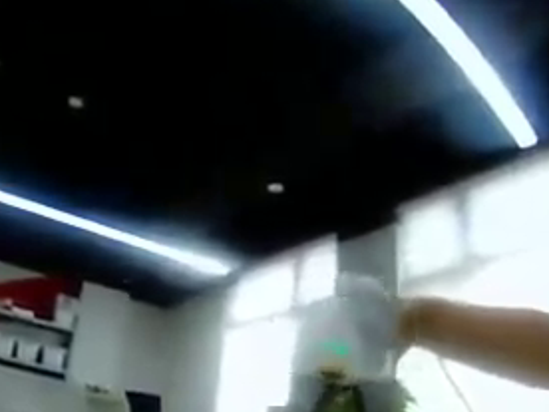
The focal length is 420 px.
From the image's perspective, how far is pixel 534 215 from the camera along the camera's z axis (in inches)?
95.33

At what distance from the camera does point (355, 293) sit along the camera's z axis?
0.289 metres

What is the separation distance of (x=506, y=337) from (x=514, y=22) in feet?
7.740

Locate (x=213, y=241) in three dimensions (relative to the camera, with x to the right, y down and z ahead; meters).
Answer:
(-0.670, 0.391, 4.558)

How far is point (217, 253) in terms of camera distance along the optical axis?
15.686 ft

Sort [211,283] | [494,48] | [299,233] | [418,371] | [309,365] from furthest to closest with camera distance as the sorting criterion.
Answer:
[211,283]
[299,233]
[418,371]
[494,48]
[309,365]

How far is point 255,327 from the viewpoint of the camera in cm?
431.4

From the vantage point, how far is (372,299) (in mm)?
285

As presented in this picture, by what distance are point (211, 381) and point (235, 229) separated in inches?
72.12

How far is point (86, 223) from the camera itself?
372.4 centimetres

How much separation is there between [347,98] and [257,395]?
2.908 metres

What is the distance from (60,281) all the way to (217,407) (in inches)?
107.19

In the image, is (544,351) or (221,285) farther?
(221,285)

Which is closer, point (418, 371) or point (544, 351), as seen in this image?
point (544, 351)

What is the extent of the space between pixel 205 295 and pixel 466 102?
4.056 meters

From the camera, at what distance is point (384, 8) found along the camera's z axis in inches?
83.91

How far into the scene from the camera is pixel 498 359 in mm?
339

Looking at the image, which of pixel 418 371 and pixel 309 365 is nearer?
pixel 309 365

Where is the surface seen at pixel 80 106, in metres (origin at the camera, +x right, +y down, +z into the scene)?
(-1.199, -0.681, 2.397)

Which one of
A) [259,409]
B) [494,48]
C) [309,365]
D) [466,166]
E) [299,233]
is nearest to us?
[309,365]

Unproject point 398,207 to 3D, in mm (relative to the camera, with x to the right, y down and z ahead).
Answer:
(1049, -11, 3419)

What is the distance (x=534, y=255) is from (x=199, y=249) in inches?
139.32

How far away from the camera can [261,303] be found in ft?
14.483
